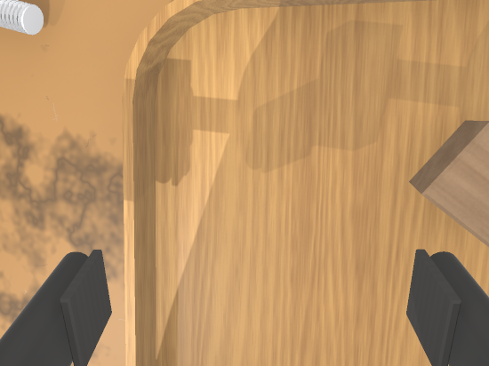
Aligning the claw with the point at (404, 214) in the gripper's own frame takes fifty-one millimetres right and one millimetre up.
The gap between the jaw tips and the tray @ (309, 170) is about fifty-four millimetres.
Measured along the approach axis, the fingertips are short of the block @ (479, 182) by fourteen millimetres.
